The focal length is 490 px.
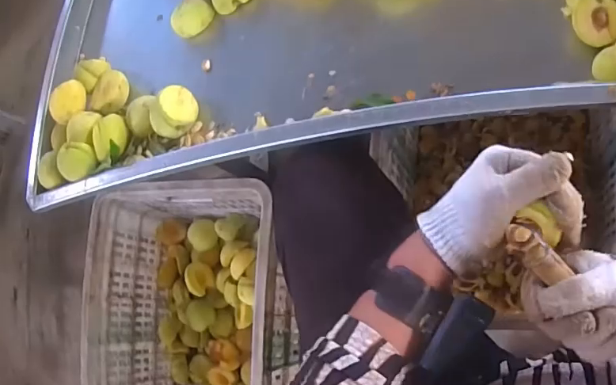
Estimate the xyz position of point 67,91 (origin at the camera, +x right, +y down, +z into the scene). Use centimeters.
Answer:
(-34.8, -15.1, 62.1)

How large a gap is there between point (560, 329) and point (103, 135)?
1.867 ft

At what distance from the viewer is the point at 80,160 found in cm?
59.6

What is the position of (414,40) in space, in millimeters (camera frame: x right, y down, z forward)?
(115, -180, 545)

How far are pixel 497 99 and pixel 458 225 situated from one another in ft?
0.499

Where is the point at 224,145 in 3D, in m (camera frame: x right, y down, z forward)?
(-0.093, -0.053, 0.530)

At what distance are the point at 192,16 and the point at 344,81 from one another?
25.2 cm

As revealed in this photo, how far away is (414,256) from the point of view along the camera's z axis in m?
0.374

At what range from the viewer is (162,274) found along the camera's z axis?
37.26 inches

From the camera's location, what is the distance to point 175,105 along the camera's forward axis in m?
0.574

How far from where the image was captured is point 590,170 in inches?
27.74

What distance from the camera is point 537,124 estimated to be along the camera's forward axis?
2.506 ft

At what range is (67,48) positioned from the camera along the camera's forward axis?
722 mm

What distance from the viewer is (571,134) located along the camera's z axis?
2.530 feet

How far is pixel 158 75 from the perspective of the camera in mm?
665
